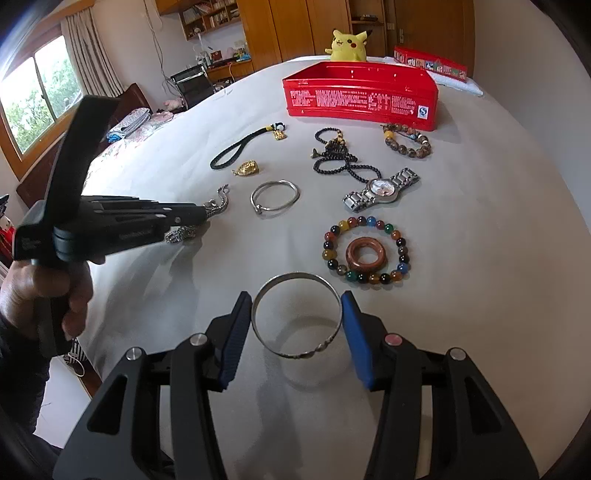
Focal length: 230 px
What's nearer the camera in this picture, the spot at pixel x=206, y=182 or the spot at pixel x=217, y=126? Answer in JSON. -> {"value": "spot at pixel x=206, y=182"}
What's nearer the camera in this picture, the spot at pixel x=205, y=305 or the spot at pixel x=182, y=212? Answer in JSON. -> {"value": "spot at pixel x=205, y=305"}
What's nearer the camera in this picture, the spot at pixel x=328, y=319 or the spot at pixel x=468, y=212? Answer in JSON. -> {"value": "spot at pixel x=328, y=319"}
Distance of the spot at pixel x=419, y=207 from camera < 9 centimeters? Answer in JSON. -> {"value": false}
